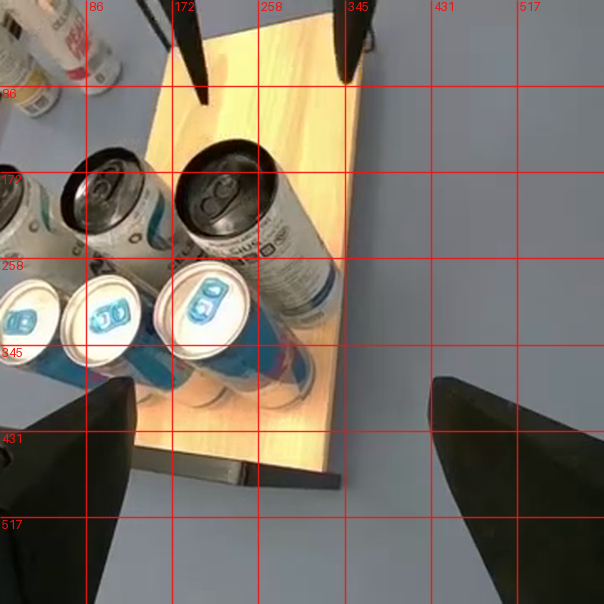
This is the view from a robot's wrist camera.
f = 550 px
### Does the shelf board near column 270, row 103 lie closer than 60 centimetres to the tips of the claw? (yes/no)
Yes.

